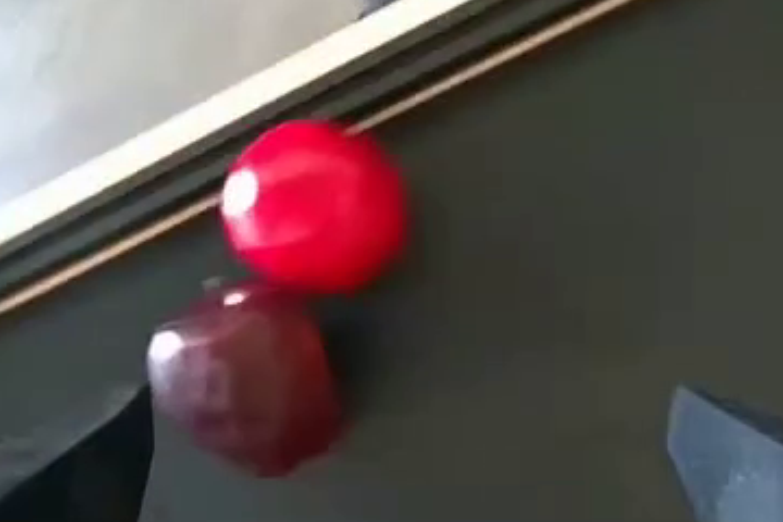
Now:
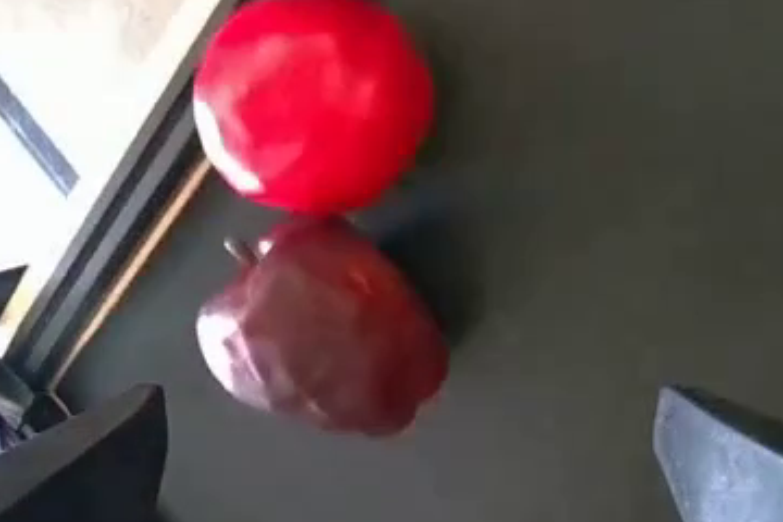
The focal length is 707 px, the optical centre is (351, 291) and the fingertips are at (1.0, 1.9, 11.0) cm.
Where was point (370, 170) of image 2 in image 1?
[348, 270]
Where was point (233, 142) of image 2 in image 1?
[258, 212]
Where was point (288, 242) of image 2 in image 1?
[265, 298]
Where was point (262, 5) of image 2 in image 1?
[313, 127]
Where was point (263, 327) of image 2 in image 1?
[227, 353]
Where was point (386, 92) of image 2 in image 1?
[378, 221]
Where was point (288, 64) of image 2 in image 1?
[323, 173]
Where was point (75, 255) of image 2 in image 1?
[35, 237]
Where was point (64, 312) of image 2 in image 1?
out of view
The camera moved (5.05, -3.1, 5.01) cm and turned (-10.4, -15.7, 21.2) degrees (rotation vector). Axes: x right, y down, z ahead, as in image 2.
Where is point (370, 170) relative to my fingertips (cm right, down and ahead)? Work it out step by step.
Same point in image 1: (348, 270)
Lens distortion: small
Corrected for the turn = (348, 270) rotated by (10.4, 15.7, -21.2) degrees = (512, 104)
Parallax in x = 512 − 370 = 142 px
Pixels from centre = 512 − 351 = 161 px
Depth = (focal length × move right − pixels from centre × move ahead) / parallax = (707 × 5.05 − 161 × 5.01) / 142 = (3570.35 − 806.61) / 142 = 2763.74 / 142 = 19.5 cm
Right of the camera = (x − centre x) × depth / focal length = (370 − 351) × 19.5 / 707 = 0.5 cm
Down from the camera = (y − centre y) × depth / focal length = (170 − 291) × 19.5 / 707 = -3.3 cm
From the fingertips = (right, down, depth) − fingertips = (0.5, -3.3, 19.5) − (1.0, 1.9, 11.0) = (-0.5, -5.2, 8.5) cm
Would the fingertips close on that exact spot? no
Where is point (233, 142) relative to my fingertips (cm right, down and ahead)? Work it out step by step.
Same point in image 1: (258, 212)
Lens distortion: small
Corrected for the turn = (258, 212) rotated by (10.4, 15.7, -21.2) degrees = (402, 85)
Parallax in x = 402 − 233 = 169 px
Pixels from centre = 402 − 351 = 51 px
Depth = (focal length × move right − pixels from centre × move ahead) / parallax = (707 × 5.05 − 51 × 5.01) / 169 = (3570.35 − 255.51) / 169 = 3314.84 / 169 = 19.6 cm
Right of the camera = (x − centre x) × depth / focal length = (233 − 351) × 19.6 / 707 = -3.3 cm
Down from the camera = (y − centre y) × depth / focal length = (142 − 291) × 19.6 / 707 = -4.1 cm
From the fingertips = (right, down, depth) − fingertips = (-3.3, -4.1, 19.6) − (1.0, 1.9, 11.0) = (-4.3, -6.0, 8.6) cm
Would the fingertips close on that exact spot? no
